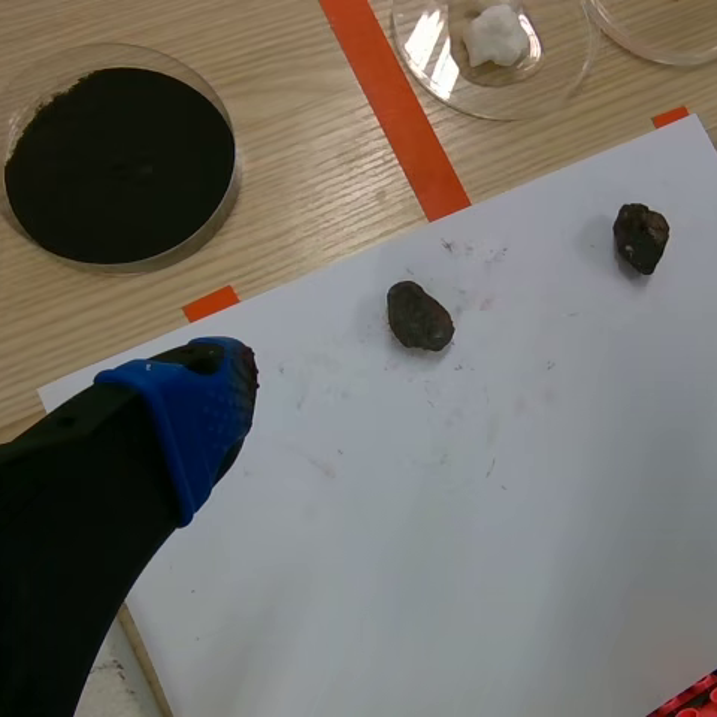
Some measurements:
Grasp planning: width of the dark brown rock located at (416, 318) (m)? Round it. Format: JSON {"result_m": 0.02}
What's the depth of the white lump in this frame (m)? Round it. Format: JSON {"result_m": 0.25}
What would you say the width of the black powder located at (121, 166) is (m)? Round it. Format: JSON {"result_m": 0.08}
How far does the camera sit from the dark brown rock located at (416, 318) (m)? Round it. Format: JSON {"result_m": 0.22}
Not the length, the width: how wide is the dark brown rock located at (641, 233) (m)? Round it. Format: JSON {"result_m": 0.02}
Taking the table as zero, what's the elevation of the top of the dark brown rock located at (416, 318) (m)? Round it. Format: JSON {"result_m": 0.02}
